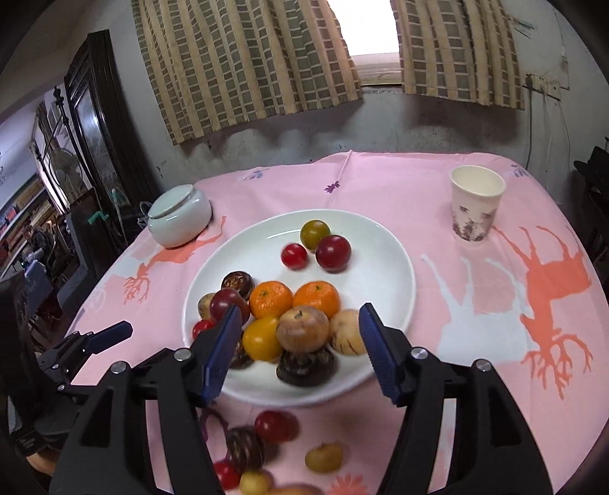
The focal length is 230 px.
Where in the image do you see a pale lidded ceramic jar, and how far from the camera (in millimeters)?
(179, 214), 377 millimeters

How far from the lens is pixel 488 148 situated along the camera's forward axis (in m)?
0.648

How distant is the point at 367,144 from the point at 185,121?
2.817ft

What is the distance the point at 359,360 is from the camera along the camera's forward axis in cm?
17.2

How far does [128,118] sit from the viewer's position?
953 millimetres

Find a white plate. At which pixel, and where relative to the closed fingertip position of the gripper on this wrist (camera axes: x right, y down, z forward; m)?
[381,243], offset (0.090, -0.042, 0.129)

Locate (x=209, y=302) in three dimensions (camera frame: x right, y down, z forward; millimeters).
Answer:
(-96, 56, 227)

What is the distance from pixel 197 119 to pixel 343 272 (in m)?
0.966

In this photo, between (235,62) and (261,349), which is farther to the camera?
(235,62)

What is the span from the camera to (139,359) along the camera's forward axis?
0.763ft

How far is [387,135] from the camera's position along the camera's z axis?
78.9 centimetres

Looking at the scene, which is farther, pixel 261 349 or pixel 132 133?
pixel 132 133

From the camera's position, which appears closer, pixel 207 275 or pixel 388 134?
pixel 207 275

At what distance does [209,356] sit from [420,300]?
208 millimetres

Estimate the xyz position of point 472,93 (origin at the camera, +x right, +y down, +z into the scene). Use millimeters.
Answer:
(517, -468, 443)

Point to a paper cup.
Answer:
[476, 203]

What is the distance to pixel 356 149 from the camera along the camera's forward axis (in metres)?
0.869

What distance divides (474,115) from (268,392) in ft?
3.309

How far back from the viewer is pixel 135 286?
347 mm

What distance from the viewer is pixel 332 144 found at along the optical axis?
2.903 ft
